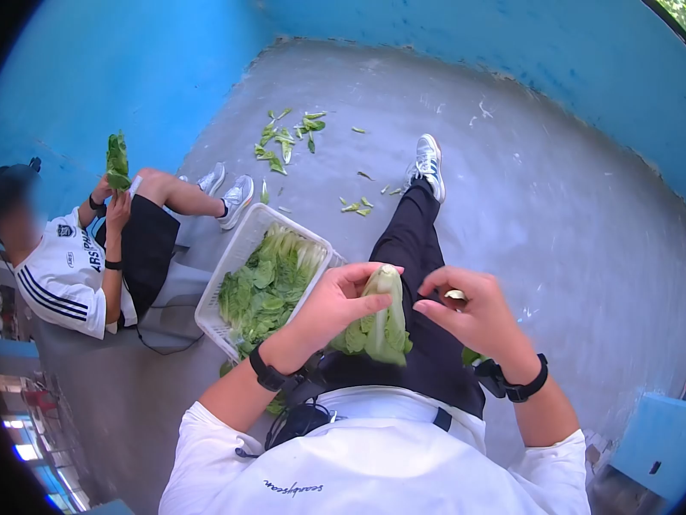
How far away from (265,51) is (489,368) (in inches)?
88.13

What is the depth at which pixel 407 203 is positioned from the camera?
85.9 cm

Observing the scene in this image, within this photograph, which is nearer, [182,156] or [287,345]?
[287,345]

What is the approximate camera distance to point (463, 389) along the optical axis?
459mm

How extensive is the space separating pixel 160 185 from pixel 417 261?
0.91 metres

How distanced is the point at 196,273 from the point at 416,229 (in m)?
0.85

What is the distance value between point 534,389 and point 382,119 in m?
1.32

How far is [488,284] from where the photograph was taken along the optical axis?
251mm

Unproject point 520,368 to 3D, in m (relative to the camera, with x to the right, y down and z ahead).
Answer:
(0.207, 0.137, 0.244)

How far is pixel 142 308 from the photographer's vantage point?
2.530ft

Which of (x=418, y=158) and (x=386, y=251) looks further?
(x=418, y=158)

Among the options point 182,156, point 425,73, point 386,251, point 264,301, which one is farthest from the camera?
point 182,156

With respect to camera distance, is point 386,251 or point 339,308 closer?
point 339,308

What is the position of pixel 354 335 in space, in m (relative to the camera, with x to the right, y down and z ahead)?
(0.015, 0.113, 0.374)

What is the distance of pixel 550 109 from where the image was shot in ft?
3.56

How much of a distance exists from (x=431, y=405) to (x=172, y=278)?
954 millimetres

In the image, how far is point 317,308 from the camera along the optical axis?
0.30 metres

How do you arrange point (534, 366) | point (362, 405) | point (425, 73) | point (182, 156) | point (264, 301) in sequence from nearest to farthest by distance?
point (534, 366) → point (362, 405) → point (264, 301) → point (425, 73) → point (182, 156)

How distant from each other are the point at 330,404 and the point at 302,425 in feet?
0.21

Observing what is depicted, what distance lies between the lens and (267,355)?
31.0cm

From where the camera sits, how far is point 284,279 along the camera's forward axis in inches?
39.40

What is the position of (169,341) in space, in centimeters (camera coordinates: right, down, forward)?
(-78.7, 38.3, 96.0)

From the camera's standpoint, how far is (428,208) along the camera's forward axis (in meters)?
0.86
